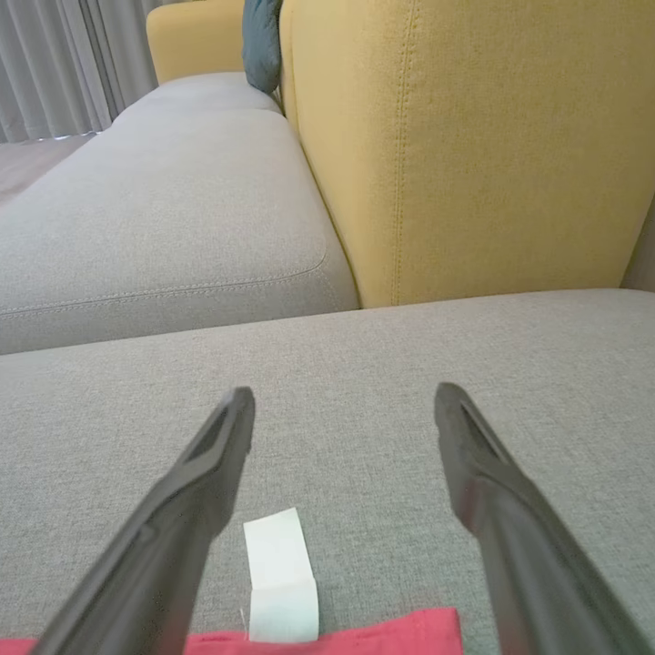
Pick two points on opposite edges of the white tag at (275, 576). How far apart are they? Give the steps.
Real size ≈ 2.6 cm
Edge pixels: (250, 577), (313, 575)
Size in the image = √((313 − 250)² + (577 − 575)²) = 63 px
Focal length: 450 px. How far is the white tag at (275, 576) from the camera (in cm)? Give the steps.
Distance from the camera = focal length × real size ÷ size in the image = 450 × 2.6 ÷ 63 = 18.6 cm
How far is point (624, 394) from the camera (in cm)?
27.4
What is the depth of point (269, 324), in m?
0.38
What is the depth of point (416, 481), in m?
0.22
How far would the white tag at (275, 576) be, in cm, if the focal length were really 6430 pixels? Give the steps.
Distance from the camera = focal length × real size ÷ size in the image = 6430 × 2.6 ÷ 63 = 265.4 cm
